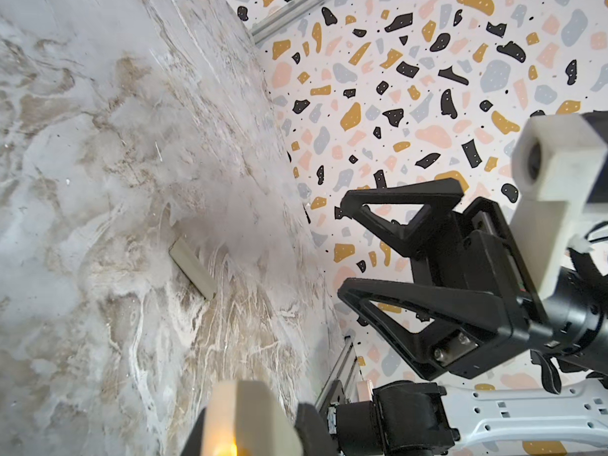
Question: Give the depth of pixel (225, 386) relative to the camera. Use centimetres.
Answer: 7.0cm.

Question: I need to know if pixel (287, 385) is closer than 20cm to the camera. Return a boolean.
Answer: False

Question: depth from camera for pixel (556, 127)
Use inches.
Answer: It's about 6.9in away.

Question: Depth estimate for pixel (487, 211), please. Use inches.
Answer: 9.9in from the camera.

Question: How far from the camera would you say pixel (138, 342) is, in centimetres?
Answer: I'd say 20.8cm.

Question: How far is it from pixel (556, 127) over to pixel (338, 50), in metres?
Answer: Somewhere around 0.729m.

